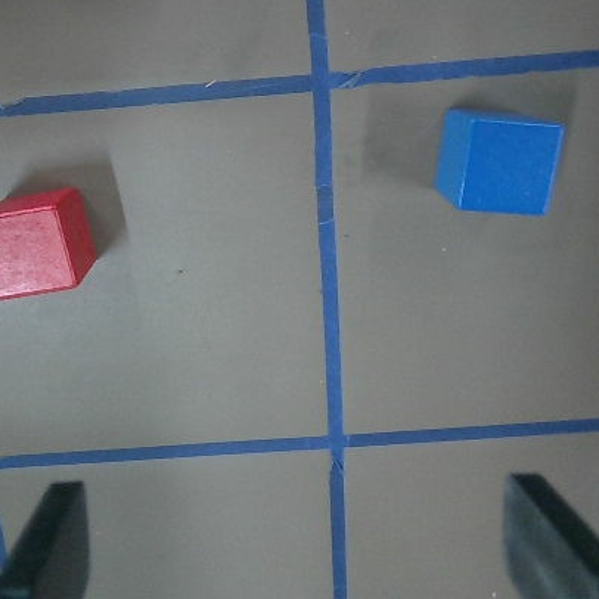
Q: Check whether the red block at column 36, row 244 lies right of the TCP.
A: no
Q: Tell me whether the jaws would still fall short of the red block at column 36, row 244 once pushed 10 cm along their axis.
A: yes
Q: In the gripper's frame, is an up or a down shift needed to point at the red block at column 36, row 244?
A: up
